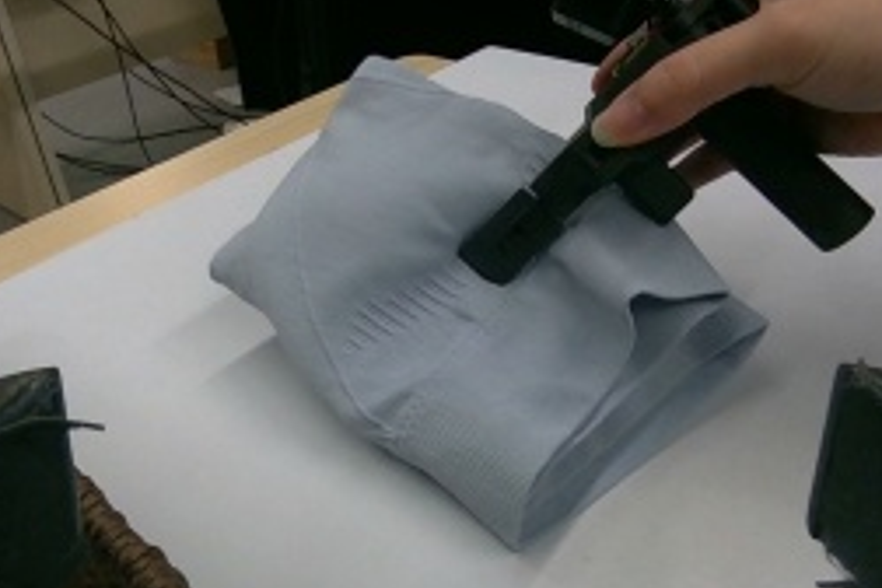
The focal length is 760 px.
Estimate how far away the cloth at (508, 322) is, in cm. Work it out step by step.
True span ≈ 19.7 cm
Edge pixels: (299, 162), (663, 441)
Span in the image = sqrt((663 - 299)^2 + (441 - 162)^2) = 459 px
Distance = focal length * true span / span in the image = 760 * 19.7 / 459 = 32.6 cm
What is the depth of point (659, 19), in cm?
27.3
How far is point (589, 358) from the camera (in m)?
0.298
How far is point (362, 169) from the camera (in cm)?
32.3
